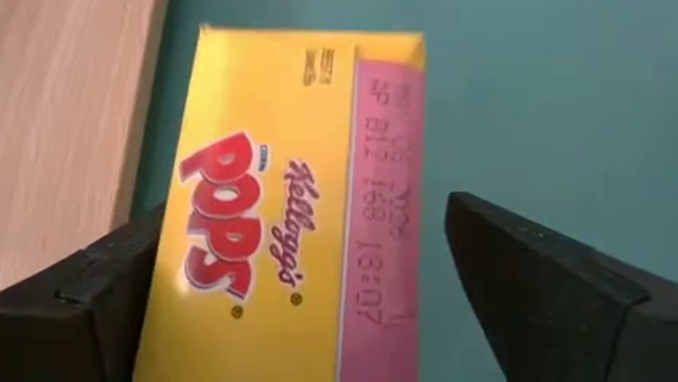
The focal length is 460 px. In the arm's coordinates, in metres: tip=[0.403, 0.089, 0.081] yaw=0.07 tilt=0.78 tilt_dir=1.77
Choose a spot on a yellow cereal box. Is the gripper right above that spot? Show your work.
Yellow cereal box: pixel (280, 155)
Spot straight below the gripper: (325, 211)
Gap right in the image ~ -0.005 m
Gap up in the image ~ -0.002 m
Image right, in the arm's axes = (cos(yaw), sin(yaw)) = (cos(0.07), sin(0.07)) = (0.998, 0.070)
Image up, in the arm's axes = (-sin(yaw), cos(yaw)) = (-0.070, 0.998)
Move = gap right * image right + gap up * image up = -0.005 * (0.998, 0.070) + (-0.002) * (-0.070, 0.998) = (-0.005, -0.002) m
Goal = tip + move = (0.403, 0.089) + (-0.005, -0.002) = (0.398, 0.087) m
Distance to move = sqrt((-0.005)**2 + (-0.002)**2) = 0.005 m
Lined up (within 0.02 m)? 0.005 < 0.02, so yes
